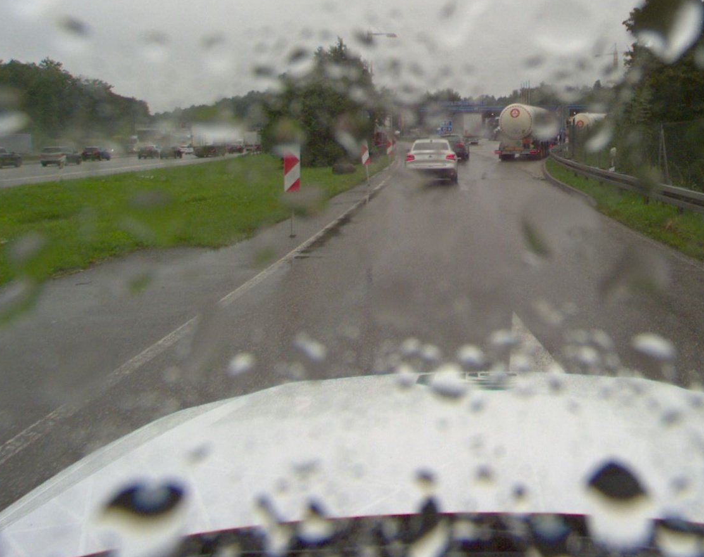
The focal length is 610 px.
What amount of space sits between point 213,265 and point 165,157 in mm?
66845

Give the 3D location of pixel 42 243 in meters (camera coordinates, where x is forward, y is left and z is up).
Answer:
(10.02, 4.42, 0.63)

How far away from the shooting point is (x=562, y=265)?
24.1 feet

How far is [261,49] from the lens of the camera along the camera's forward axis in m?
9.43

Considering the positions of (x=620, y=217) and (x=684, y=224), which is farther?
(x=620, y=217)

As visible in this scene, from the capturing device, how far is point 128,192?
21.6 metres

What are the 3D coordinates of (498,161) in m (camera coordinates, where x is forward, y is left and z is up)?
(33.72, -8.40, 6.44)

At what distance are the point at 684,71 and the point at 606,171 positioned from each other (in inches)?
429

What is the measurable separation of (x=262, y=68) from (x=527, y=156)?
26.4m

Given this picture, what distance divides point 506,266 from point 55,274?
5.22m

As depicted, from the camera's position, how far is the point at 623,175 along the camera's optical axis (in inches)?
536

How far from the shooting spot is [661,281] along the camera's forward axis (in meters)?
6.26

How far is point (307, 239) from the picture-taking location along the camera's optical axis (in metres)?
10.1

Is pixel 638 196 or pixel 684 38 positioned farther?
pixel 684 38

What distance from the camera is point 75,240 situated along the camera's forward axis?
9979 millimetres

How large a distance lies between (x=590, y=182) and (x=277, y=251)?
10.3 metres

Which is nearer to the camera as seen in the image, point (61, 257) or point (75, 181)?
point (61, 257)

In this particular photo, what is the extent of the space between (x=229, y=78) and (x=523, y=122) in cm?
2660

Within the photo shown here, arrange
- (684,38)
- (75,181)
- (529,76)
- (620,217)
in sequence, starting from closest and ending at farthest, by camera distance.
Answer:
(620,217), (684,38), (75,181), (529,76)

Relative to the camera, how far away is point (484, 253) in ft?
27.1

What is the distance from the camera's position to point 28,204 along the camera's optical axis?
17042mm

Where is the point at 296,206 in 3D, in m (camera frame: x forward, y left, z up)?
(14.07, 1.14, 1.62)

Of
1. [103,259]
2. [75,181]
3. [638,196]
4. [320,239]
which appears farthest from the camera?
[75,181]
